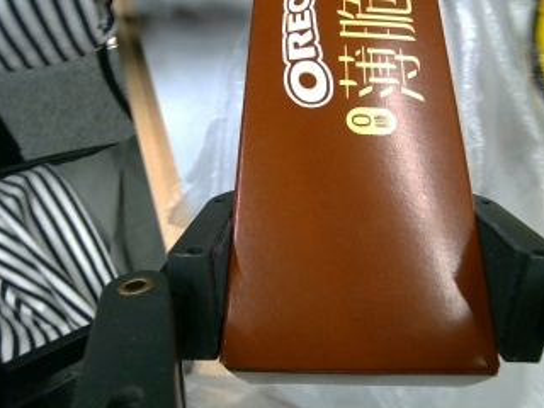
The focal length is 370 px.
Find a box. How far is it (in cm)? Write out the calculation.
Location: (351, 170)
Edge pixels: (237, 187), (470, 187)
Span in pixels = 470 - 237 = 233 px
Physical span: about 5.7 cm
Depth = focal length * physical span / span in pixels = 370 * 5.7 / 233 = 9.1 cm
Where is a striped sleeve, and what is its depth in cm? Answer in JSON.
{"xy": [22, 247], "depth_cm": 31.4}
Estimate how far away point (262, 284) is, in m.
0.08
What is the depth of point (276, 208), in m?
0.09
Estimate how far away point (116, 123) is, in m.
1.24
